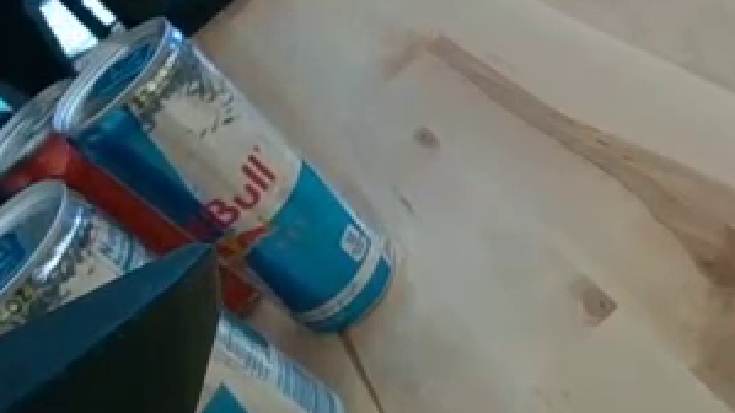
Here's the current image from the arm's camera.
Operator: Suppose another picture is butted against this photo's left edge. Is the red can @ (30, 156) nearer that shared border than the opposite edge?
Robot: Yes.
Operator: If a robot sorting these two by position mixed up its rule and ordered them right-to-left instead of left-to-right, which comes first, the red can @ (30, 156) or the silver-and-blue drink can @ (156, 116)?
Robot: The silver-and-blue drink can.
